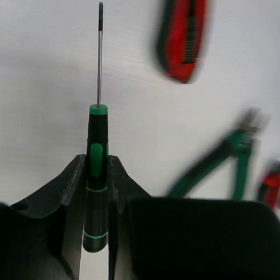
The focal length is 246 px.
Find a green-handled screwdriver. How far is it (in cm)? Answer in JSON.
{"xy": [98, 130], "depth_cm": 13.1}
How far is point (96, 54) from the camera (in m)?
0.174
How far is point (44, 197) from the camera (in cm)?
8.3
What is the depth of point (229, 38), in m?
0.210
